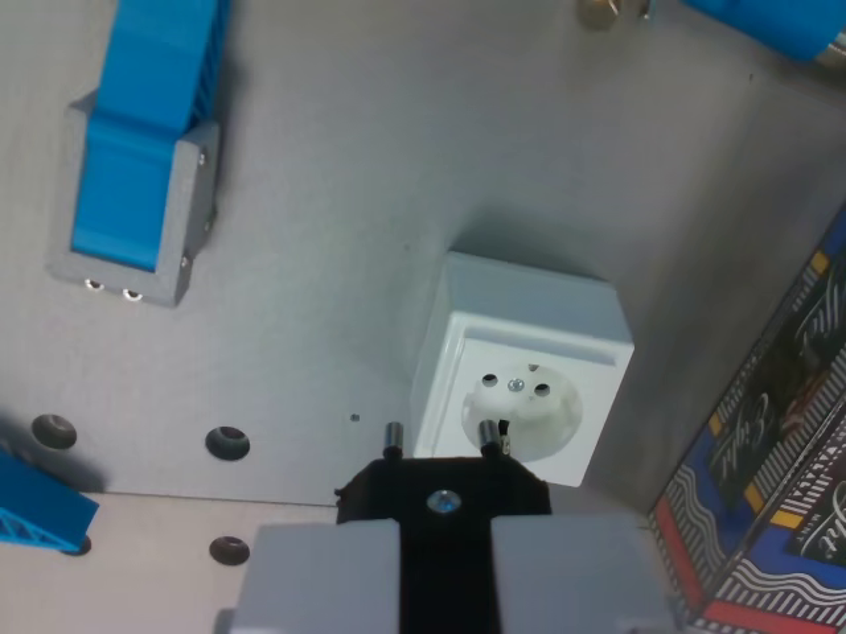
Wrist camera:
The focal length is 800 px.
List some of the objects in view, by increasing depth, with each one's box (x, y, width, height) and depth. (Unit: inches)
blue plastic part: [70, 0, 160, 272], 9.0 in
blue and gray bracket: [48, 0, 182, 306], 9.2 in
white power socket: [411, 254, 222, 232], 9.9 in
patterned cardboard box: [649, 207, 197, 427], 10.9 in
blue plastic part: [0, 450, 99, 102], 12.3 in

